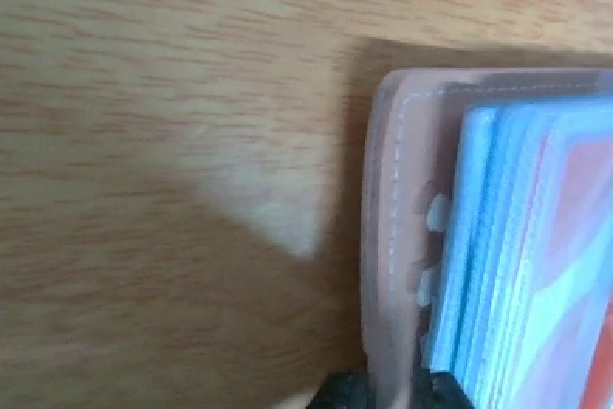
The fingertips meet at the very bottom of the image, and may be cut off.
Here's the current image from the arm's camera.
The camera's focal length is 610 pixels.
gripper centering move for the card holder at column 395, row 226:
0.1 cm right, then 2.7 cm up
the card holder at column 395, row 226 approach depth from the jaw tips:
1.0 cm
